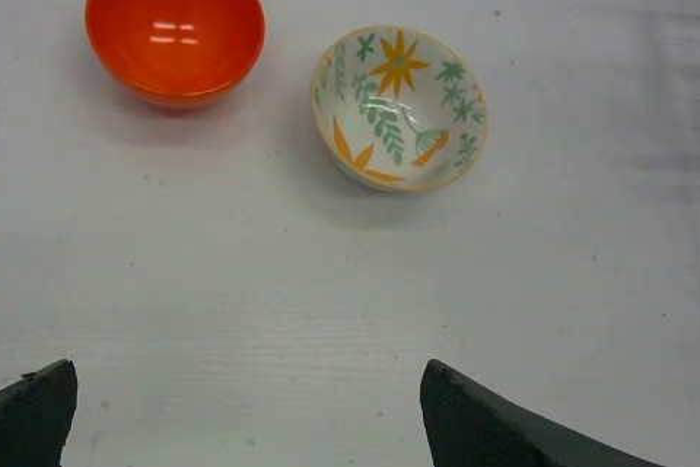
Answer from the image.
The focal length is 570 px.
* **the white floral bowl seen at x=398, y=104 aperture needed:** 10.8 cm
